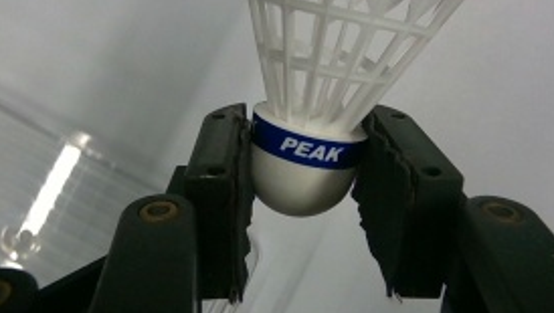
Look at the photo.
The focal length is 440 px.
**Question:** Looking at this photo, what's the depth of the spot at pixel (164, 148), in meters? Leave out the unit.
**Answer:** 0.270

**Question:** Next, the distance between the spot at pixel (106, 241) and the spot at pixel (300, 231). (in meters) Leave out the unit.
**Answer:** 0.119

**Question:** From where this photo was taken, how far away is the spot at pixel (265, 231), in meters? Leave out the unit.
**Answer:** 0.274

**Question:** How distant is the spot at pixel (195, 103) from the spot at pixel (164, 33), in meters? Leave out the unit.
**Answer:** 0.049

